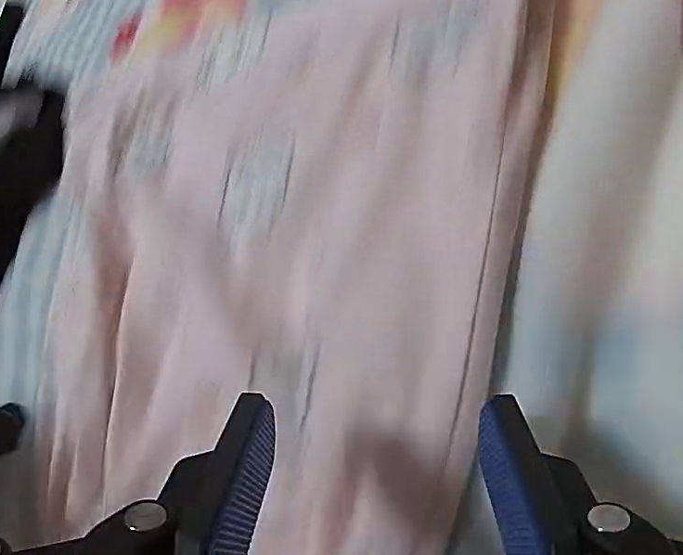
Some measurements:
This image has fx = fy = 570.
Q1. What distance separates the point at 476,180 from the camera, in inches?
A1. Approximately 7 in.

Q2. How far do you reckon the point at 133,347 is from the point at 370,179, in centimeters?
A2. Close to 13 cm.

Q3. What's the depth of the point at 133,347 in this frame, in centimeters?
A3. Estimated at 24 cm.

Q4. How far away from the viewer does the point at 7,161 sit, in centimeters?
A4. 34 cm.

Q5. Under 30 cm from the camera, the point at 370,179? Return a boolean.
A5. true

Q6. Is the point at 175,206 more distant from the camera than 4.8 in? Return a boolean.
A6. true

